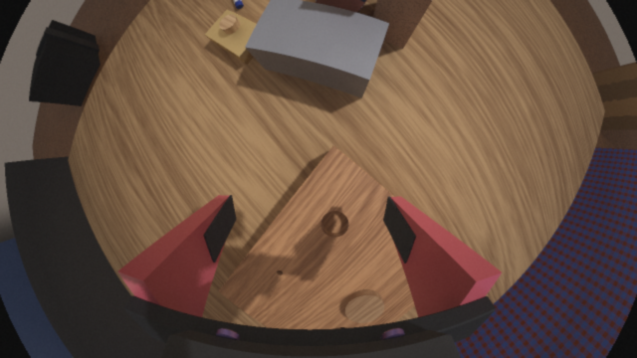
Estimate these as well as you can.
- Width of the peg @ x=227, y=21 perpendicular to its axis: 19 mm
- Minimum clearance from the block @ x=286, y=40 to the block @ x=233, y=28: 9 mm
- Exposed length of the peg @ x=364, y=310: 9 mm
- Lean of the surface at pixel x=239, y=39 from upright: 90°
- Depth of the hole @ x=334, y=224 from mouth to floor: 10 mm
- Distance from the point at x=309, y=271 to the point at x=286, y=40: 187 mm
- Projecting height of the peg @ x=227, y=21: 11 mm
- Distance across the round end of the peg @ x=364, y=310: 35 mm
